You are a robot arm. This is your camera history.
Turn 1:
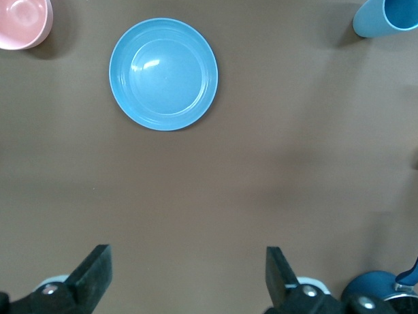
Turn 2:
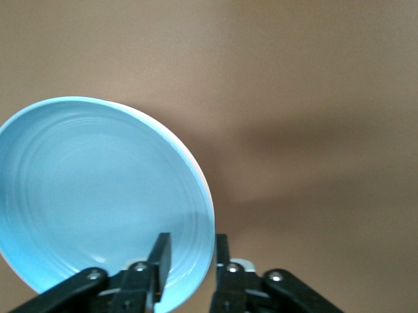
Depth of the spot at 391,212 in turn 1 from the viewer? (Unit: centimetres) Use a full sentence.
Measured from the camera, the spot at 391,212 in turn 1 is 57.9cm away.

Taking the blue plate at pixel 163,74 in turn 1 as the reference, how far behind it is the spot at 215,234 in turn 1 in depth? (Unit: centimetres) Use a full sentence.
From the camera, the spot at 215,234 in turn 1 is more distant than the blue plate at pixel 163,74 in turn 1 by 8.3cm.

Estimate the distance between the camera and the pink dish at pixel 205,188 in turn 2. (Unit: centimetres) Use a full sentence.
The photo places the pink dish at pixel 205,188 in turn 2 at a depth of 18.7cm.

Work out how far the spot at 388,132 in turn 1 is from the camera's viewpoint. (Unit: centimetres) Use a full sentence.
In camera coordinates, the spot at 388,132 in turn 1 has a depth of 53.8cm.

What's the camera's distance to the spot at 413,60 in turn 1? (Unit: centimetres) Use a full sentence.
The spot at 413,60 in turn 1 appears at a camera distance of 50.8cm.

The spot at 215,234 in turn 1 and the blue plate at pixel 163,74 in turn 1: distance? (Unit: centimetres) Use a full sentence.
The vector from the spot at 215,234 in turn 1 to the blue plate at pixel 163,74 in turn 1 has a length of 35.3cm.

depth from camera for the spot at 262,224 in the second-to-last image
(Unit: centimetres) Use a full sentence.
From where the picture was taken, the spot at 262,224 in the second-to-last image is about 57.9cm away.

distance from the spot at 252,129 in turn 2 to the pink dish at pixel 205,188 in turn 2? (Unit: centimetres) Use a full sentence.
The segment joining the spot at 252,129 in turn 2 and the pink dish at pixel 205,188 in turn 2 has a length of 6.8cm.

